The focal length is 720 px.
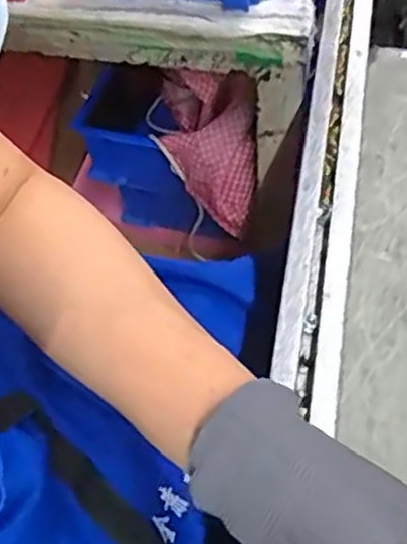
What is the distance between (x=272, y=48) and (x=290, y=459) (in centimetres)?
35.7

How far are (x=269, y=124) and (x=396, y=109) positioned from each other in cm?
11.8

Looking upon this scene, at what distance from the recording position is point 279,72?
22.28 inches

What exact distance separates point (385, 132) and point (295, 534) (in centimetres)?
32.4

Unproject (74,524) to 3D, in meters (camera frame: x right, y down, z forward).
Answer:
(-0.087, 0.170, 0.505)

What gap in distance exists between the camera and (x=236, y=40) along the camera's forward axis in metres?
0.55

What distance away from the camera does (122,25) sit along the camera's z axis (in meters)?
0.56

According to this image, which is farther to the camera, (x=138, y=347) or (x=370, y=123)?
(x=370, y=123)

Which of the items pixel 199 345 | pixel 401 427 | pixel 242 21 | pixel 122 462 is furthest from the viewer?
pixel 242 21

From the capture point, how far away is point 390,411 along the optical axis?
0.41m

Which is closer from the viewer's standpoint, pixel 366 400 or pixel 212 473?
pixel 212 473

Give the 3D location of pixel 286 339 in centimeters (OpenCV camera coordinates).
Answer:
(5.0, 4.0, 43.6)

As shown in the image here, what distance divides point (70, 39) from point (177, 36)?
9.2cm

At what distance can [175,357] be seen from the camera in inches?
13.18

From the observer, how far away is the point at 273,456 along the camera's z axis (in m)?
0.29

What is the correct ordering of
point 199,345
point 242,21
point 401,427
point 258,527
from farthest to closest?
point 242,21
point 401,427
point 199,345
point 258,527

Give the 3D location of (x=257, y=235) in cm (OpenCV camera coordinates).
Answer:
(5.6, -3.7, 73.8)

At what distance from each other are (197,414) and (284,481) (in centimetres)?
5.0

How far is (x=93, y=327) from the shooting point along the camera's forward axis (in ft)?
1.18

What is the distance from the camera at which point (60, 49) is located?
592 millimetres

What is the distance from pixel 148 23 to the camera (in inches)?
22.06

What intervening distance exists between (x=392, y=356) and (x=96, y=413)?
207 mm

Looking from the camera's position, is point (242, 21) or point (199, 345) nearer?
point (199, 345)
